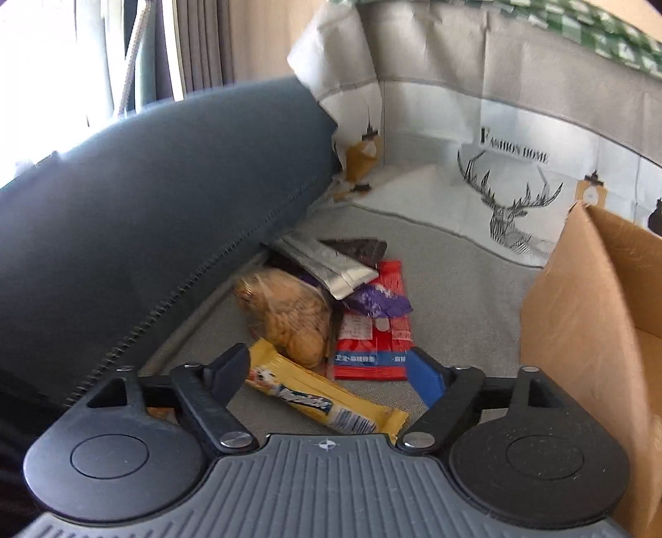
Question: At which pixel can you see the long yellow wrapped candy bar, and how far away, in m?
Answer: (323, 399), 0.188 meters

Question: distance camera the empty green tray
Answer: no empty green tray in this image

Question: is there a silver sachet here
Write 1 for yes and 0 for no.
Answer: 1

